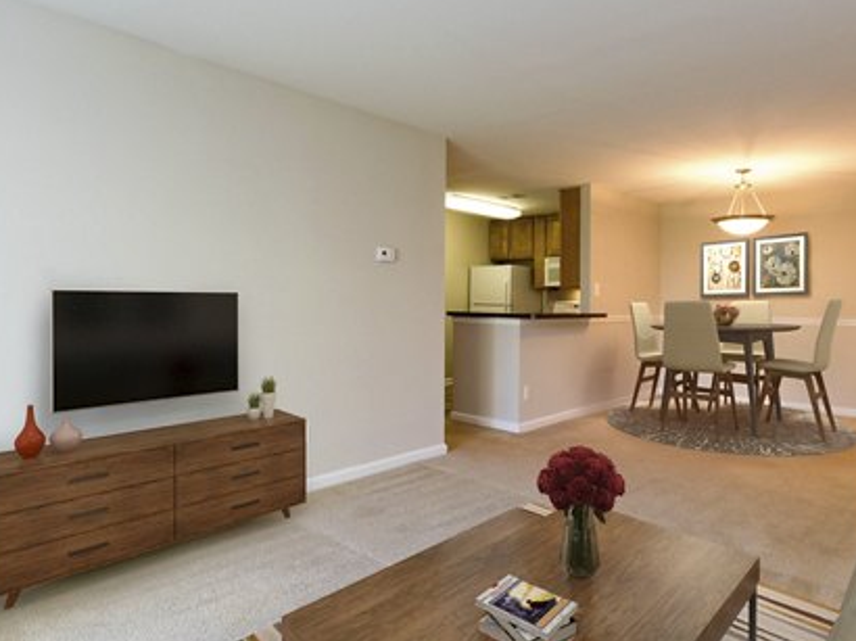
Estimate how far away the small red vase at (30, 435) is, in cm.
213.1
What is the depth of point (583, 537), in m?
1.547
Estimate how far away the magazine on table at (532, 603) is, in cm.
129.6
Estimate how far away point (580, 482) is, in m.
1.512
